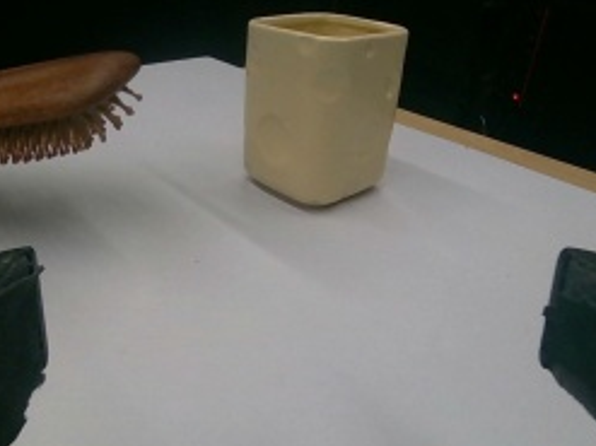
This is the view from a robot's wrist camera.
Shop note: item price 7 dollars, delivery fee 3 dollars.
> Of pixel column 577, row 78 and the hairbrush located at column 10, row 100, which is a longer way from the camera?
pixel column 577, row 78
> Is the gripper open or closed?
The gripper is open, with its two jaws far apart.
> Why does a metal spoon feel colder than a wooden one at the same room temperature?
Metal conducts heat away from your hand faster than wood does.
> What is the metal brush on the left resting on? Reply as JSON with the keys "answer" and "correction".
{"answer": null, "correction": "The brush on the left looks wooden, not metal, and what it rests on is not visible."}
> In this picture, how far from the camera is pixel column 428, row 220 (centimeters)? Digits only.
35.6
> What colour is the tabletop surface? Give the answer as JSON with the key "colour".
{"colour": "white"}
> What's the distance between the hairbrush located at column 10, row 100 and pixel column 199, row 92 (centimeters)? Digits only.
31.6
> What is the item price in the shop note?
7 dollars
